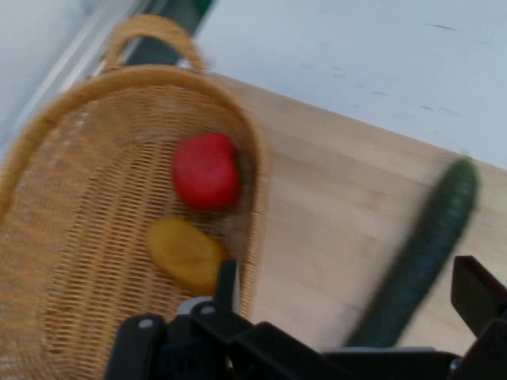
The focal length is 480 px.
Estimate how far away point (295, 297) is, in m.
0.447
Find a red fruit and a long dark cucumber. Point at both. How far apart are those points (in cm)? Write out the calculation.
Red fruit: pixel (207, 169), depth: about 42.8 cm
Long dark cucumber: pixel (420, 262), depth: about 40.4 cm
Offset across the image: about 19.8 cm
Depth offset = 42.8 - 40.4 = 2.4 cm
Straight-line distance = sqrt(offset across the image^2 + depth offset^2) = sqrt(19.8^2 + 2.4^2) = 19.9 cm
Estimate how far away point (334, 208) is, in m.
0.482
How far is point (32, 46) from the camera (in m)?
0.614
